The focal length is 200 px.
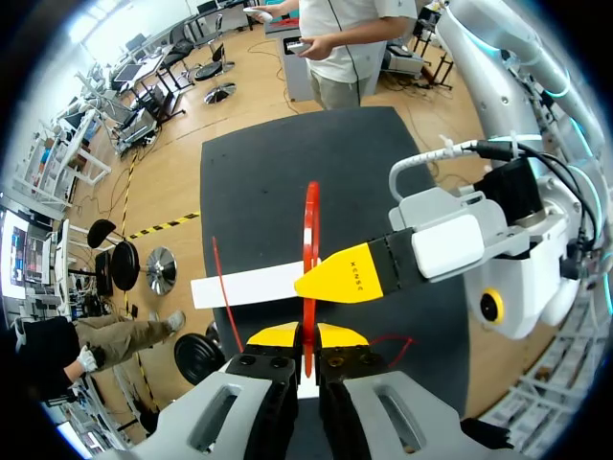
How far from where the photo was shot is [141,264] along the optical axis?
50.80 inches

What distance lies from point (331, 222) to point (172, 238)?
140.3cm

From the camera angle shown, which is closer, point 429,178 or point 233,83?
point 429,178

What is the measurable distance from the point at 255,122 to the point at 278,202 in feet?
4.617

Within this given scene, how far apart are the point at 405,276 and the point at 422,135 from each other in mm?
1909

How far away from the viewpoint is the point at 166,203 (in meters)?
1.388

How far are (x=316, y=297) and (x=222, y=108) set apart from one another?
85.12 inches

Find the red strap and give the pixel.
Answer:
[310,220]

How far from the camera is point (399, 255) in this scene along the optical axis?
0.082m

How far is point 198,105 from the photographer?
1.633 meters

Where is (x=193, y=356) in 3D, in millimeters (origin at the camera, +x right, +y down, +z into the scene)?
(-593, 603, 771)

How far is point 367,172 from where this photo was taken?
0.527 m

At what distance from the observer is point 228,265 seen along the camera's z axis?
0.485 meters

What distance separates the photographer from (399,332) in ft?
1.443

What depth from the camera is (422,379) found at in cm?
40.2

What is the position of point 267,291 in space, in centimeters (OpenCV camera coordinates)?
(-8.1, 10.3, 36.4)

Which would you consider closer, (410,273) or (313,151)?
(410,273)

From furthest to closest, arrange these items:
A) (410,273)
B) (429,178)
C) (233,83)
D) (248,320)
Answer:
(233,83)
(429,178)
(248,320)
(410,273)
